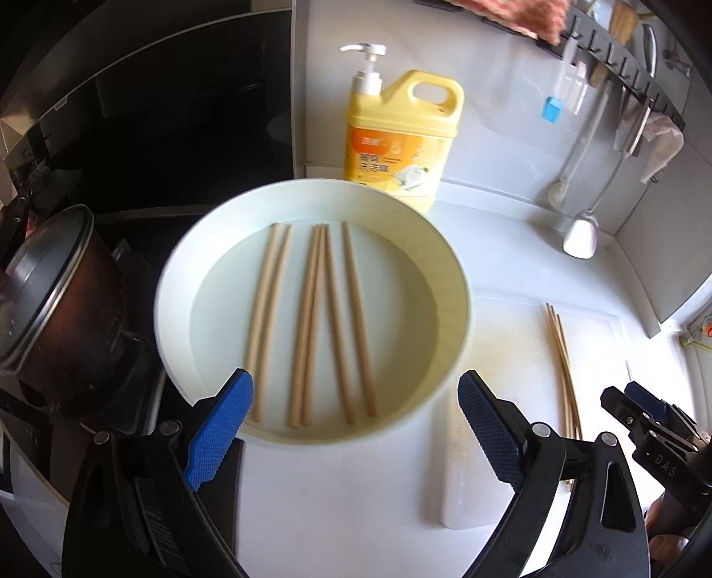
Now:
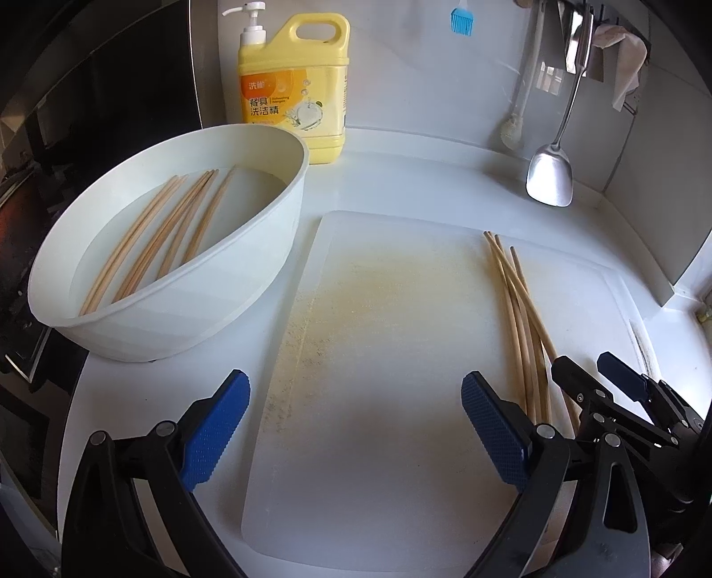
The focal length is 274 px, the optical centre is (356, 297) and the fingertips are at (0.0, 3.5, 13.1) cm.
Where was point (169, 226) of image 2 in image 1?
[312, 283]
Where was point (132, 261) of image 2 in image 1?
[290, 318]
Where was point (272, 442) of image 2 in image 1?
[458, 465]
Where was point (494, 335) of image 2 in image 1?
[551, 388]
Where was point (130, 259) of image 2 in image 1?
[284, 315]
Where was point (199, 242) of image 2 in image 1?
[360, 307]
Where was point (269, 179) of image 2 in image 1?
[389, 246]
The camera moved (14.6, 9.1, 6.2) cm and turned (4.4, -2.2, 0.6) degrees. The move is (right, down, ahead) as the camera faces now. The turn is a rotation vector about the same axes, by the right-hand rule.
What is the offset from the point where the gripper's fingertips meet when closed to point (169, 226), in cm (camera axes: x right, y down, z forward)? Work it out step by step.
Same point in image 1: (312, 283)
Lens distortion: too large to triangulate
Depth by eye ≈ 20.7 cm
Right of the camera ≈ -17.5 cm
Down from the camera ≈ -6.7 cm
Offset = (right, down, depth) − fingertips = (-17.5, -6.7, 20.7) − (0.0, 3.5, 13.1) = (-17.5, -10.2, 7.6) cm
If I closed now, would that point be between the fingertips? no
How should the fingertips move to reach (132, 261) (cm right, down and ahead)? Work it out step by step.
Same point in image 1: (290, 318)
Lens distortion: too large to triangulate
Depth by eye ≈ 18.2 cm
Right of the camera ≈ -19.9 cm
Down from the camera ≈ -3.2 cm
Offset = (right, down, depth) − fingertips = (-19.9, -3.2, 18.2) − (0.0, 3.5, 13.1) = (-19.9, -6.7, 5.1) cm
If I closed now, would that point be between the fingertips? no
